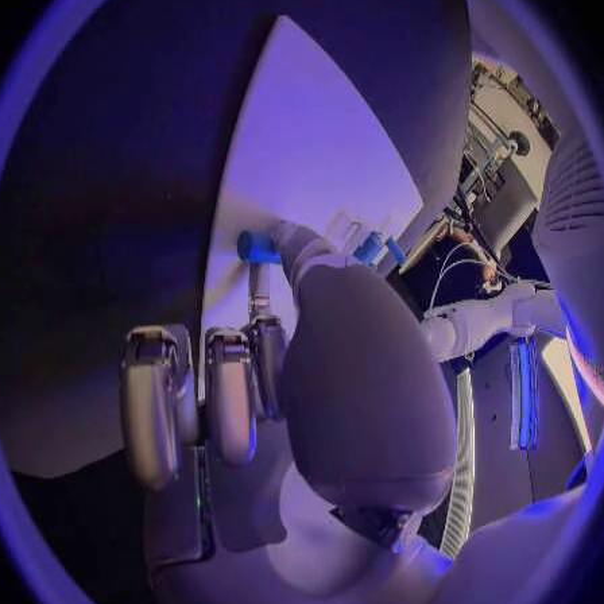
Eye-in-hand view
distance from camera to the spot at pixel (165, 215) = 2.6 in
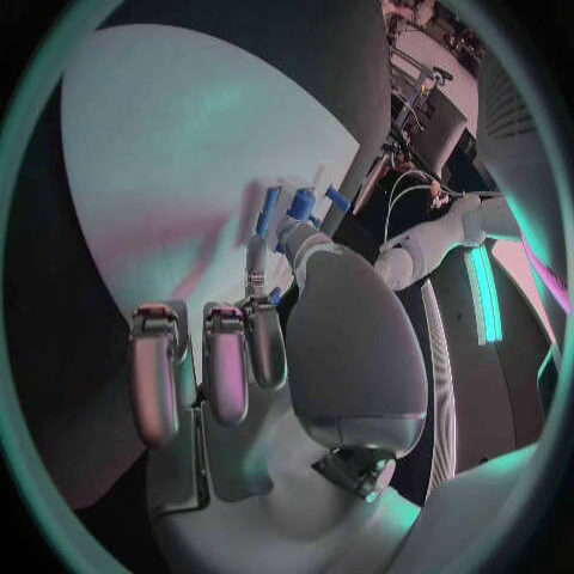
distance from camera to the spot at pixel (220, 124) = 2.6 in
